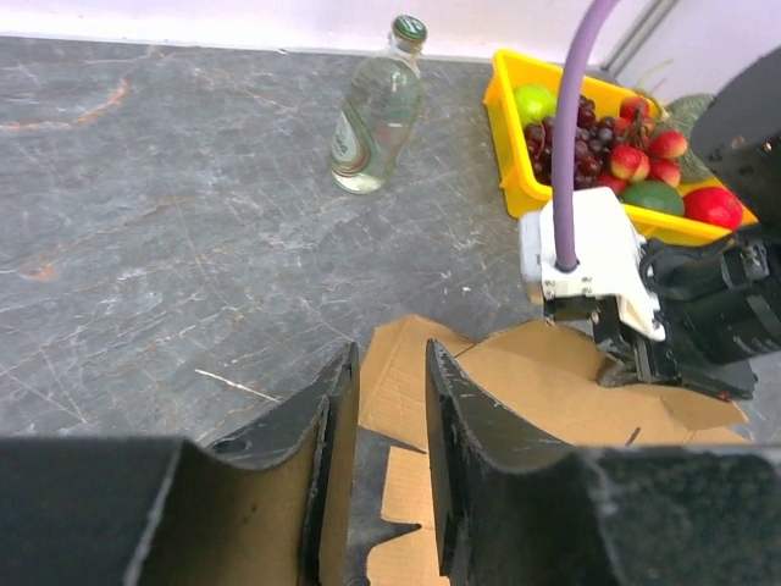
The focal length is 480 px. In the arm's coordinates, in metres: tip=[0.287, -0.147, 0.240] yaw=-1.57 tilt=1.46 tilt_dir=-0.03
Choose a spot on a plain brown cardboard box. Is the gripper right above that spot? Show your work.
Plain brown cardboard box: pixel (538, 366)
Going straight down, the gripper lands at: (293, 496)
Error right in the picture ~ 0.160 m
Error up in the picture ~ 0.084 m
Picture right, in the arm's axes = (cos(yaw), sin(yaw)) = (cos(-1.57), sin(-1.57)) = (0.001, -1.000)
Picture up, in the arm's axes = (-sin(yaw), cos(yaw)) = (1.000, 0.001)
Move = error right * picture right + error up * picture up = 0.160 * (0.001, -1.000) + 0.084 * (1.000, 0.001) = (0.084, -0.160) m
Goal = tip + move = (0.287, -0.147) + (0.084, -0.160) = (0.371, -0.307) m
Length of the move = sqrt(0.084**2 + (-0.160)**2) = 0.181 m
Lined up (within 0.02 m)? 0.181 >= 0.02, so no
